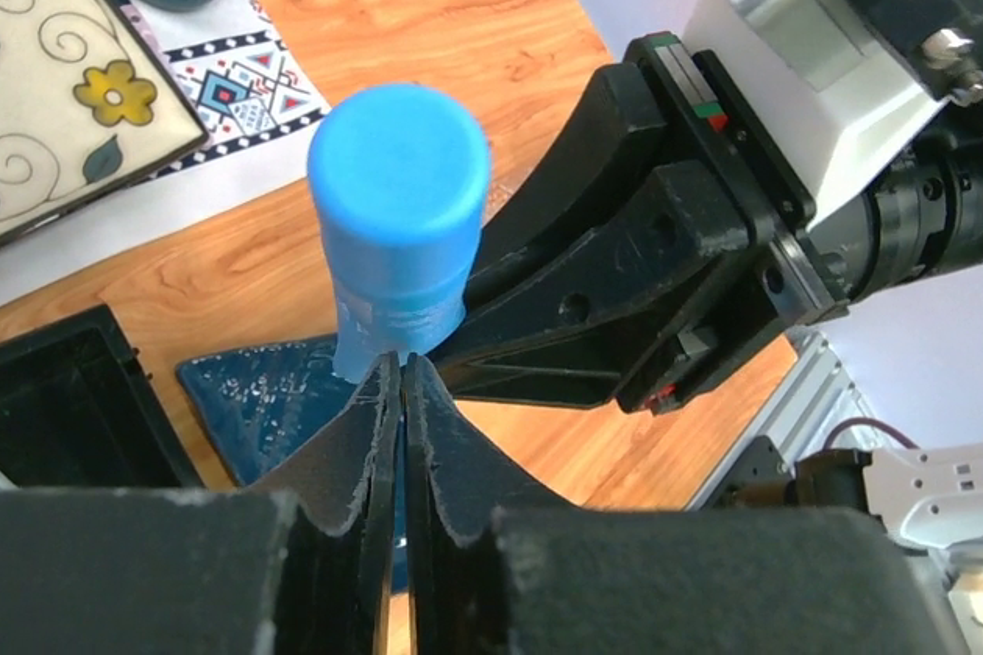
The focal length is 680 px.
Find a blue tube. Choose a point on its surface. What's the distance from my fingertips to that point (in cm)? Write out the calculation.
Where the fingertips would meet: pixel (400, 366), depth ≈ 14.9 cm
Blue tube: pixel (401, 155), depth ≈ 10.2 cm
Ahead = object depth - fingertip depth = 10.2 - 14.9 = -4.7 cm
Right of the fingertips ≈ 0.1 cm
Down from the fingertips ≈ -3.7 cm
Distance = √(ahead² + right² + down²) = √((-4.7)² + 0.1² + (-3.7)²) = 6.0 cm
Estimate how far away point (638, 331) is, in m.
0.178
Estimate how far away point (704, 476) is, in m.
0.618
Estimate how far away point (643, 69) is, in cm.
15.9
